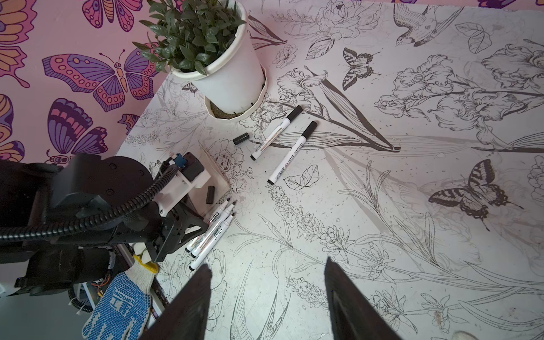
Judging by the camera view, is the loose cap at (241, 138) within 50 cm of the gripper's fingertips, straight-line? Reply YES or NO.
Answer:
YES
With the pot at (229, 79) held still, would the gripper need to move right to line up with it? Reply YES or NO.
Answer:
NO
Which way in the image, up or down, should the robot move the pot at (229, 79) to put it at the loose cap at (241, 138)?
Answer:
down
